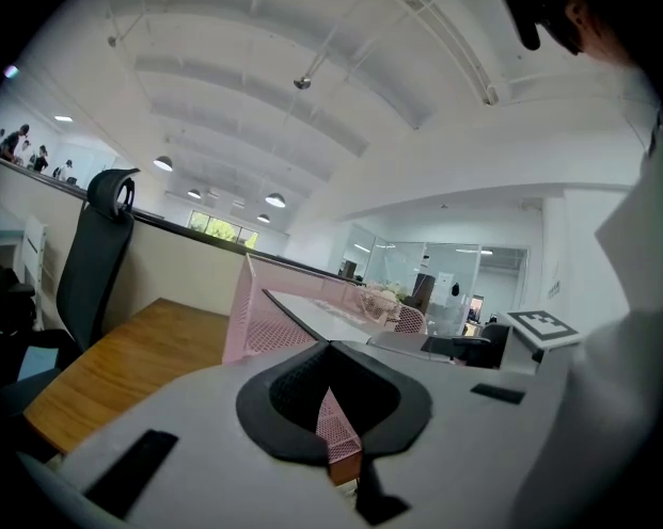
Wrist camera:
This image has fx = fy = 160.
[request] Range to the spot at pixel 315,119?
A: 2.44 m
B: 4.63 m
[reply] A
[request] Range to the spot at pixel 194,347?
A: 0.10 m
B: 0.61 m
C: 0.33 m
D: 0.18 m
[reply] C
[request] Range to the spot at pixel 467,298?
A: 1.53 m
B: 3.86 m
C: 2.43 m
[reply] C
